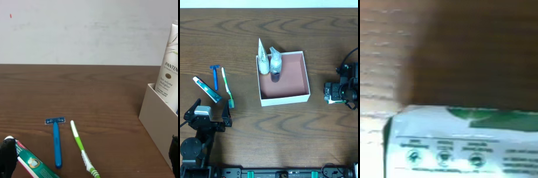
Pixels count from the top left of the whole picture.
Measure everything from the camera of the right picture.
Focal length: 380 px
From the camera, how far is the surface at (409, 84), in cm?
13.7 cm
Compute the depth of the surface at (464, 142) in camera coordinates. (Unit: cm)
10.7 cm
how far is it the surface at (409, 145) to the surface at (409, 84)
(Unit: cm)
3.2 cm
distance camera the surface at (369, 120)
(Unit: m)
0.142 m
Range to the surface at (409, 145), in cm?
11.1 cm
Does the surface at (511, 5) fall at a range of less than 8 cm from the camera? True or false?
false
